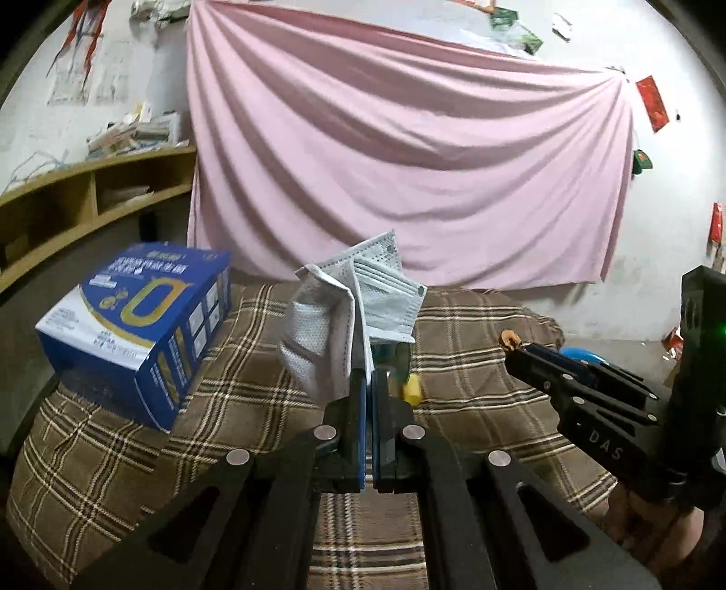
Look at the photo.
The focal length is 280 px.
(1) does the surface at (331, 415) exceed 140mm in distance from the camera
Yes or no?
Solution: No.
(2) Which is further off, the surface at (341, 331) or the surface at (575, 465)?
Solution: surface at (575, 465)
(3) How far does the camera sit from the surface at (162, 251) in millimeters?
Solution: 247
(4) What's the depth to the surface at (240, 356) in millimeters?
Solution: 246
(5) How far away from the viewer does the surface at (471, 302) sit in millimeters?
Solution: 343
